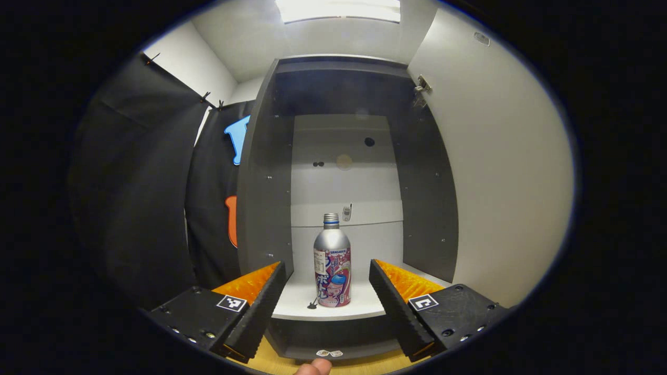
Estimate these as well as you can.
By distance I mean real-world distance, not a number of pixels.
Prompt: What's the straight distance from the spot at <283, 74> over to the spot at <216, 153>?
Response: 643 millimetres.

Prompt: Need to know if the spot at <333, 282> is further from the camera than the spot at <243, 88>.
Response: No.

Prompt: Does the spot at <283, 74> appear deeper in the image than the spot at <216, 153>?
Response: No.

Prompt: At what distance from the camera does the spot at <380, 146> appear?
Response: 548 millimetres.

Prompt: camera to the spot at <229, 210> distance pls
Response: 625 millimetres.

